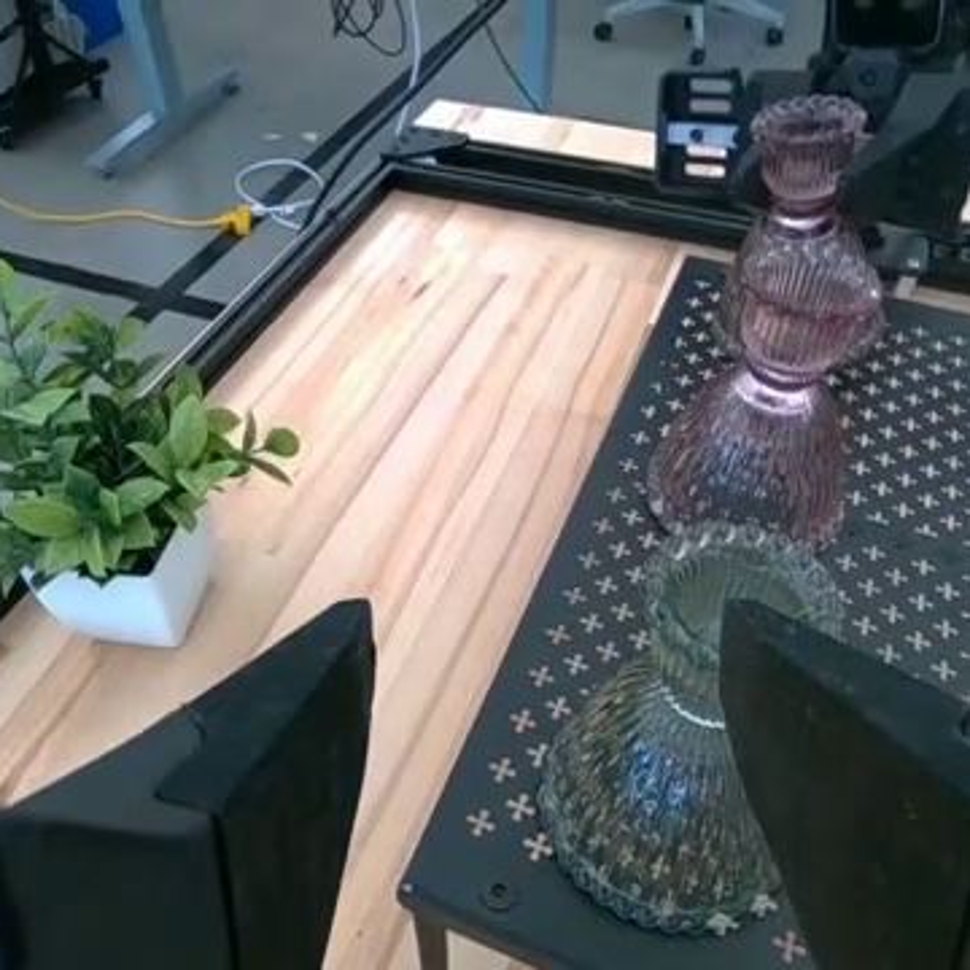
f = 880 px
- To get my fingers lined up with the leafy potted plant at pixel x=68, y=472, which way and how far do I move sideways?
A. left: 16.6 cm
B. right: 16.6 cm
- A
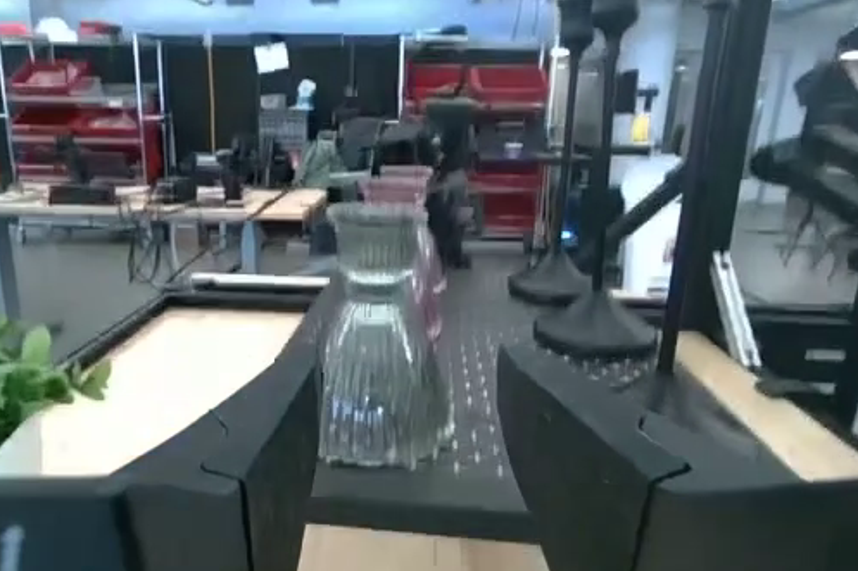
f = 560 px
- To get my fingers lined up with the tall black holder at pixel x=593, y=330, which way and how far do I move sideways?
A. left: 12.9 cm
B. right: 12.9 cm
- B
